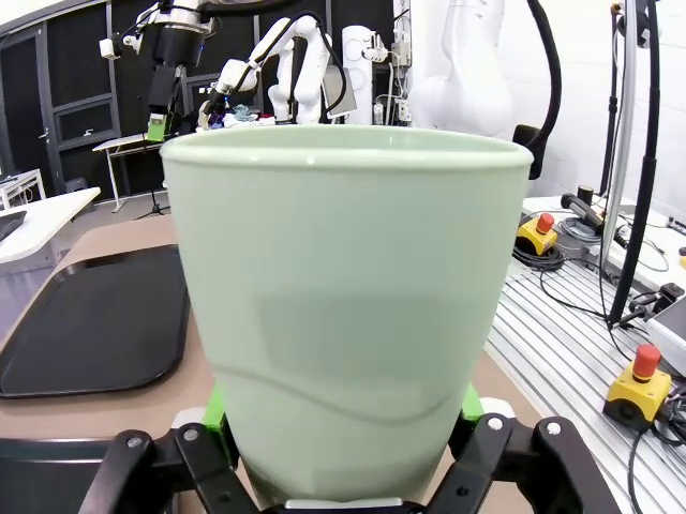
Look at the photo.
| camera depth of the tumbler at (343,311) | 64 mm |
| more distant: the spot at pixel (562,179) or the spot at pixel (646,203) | The spot at pixel (562,179) |
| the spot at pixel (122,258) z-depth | 591 mm |
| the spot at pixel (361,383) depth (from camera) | 72 mm |
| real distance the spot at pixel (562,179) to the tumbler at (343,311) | 3075 mm |
